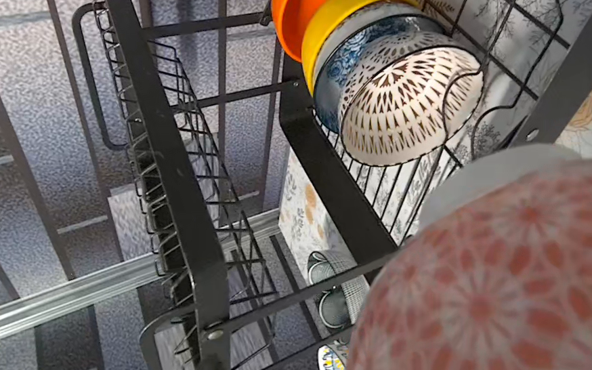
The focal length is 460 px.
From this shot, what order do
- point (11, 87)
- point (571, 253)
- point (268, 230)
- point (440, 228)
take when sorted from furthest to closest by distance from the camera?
point (268, 230) > point (11, 87) > point (440, 228) > point (571, 253)

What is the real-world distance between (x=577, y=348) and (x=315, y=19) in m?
0.32

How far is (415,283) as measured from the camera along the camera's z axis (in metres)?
0.09

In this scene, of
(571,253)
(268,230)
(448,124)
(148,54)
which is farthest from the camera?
(268,230)

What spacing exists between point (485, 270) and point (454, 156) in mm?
303

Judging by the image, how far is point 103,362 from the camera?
81.0 centimetres

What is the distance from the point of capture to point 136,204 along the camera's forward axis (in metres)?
0.78

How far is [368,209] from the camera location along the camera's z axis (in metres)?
0.52

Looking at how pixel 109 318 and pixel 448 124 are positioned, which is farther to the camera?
pixel 109 318

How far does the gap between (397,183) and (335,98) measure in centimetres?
19.2

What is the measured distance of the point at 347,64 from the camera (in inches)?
12.44

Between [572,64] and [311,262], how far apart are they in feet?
1.63

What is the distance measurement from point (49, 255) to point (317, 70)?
625 mm

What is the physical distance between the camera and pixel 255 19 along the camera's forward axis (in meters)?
0.45

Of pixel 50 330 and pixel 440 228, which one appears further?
pixel 50 330

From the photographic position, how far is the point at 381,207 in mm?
540

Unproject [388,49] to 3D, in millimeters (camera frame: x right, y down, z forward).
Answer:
(63, -87, 297)

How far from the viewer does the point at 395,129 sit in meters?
0.38

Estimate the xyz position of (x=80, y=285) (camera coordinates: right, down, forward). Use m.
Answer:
(-0.381, 0.159, 0.847)

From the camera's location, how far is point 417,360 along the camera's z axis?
0.08 m

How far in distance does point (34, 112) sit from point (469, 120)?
1.660ft

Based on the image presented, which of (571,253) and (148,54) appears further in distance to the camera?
(148,54)

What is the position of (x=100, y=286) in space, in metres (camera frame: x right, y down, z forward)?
(-0.350, 0.164, 0.860)
